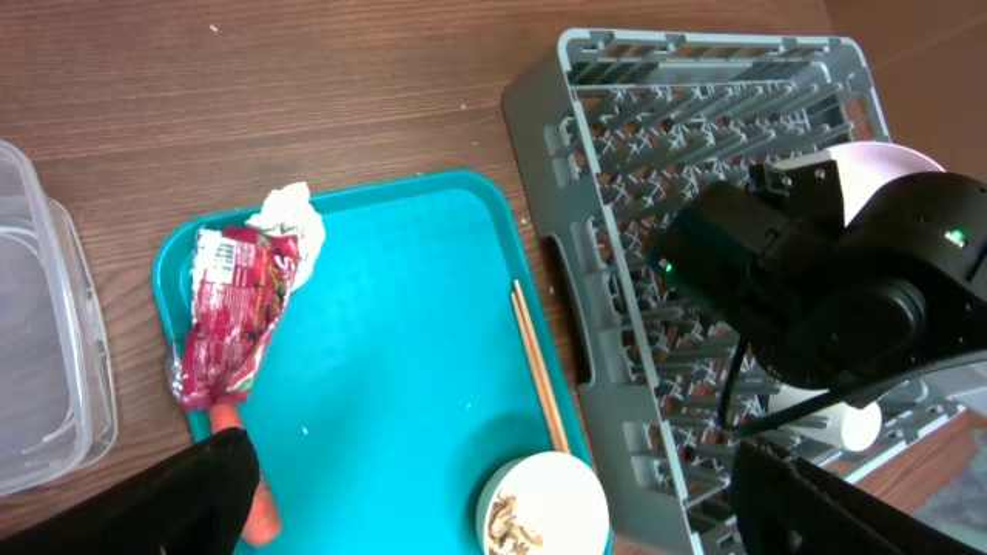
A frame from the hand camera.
Would the red wrapper be cut away before the middle if you cropped the photo bit by bit from its left side?
Answer: yes
If you stood opposite the camera facing the lens, which side is the red wrapper on, left or right?
Answer: right
